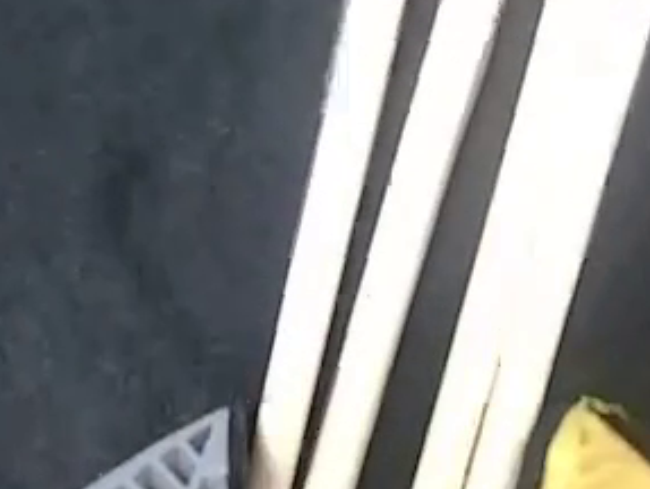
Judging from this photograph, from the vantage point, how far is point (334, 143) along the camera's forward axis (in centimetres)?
12.6

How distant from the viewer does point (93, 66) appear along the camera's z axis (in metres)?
0.126

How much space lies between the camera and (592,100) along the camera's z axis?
4.75 inches

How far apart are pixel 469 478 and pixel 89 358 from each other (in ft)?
0.168

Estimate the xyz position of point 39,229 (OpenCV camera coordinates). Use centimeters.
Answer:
(-3.6, -0.2, 13.0)

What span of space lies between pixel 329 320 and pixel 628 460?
0.040 m

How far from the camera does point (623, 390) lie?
12.6 cm

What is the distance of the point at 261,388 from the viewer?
13.3cm

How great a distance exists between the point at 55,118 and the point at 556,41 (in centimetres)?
6.1

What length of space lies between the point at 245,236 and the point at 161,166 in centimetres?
1.4

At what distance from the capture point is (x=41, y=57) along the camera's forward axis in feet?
0.412

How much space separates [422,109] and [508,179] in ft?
0.043

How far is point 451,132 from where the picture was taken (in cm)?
12.3

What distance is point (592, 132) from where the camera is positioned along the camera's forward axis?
12.1cm

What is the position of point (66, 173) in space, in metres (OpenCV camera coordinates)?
(-0.032, -0.009, 0.129)

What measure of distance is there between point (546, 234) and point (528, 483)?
3.1 cm

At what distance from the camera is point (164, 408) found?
0.440 feet

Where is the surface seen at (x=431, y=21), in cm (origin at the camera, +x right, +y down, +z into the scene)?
(1.2, -2.6, 12.3)
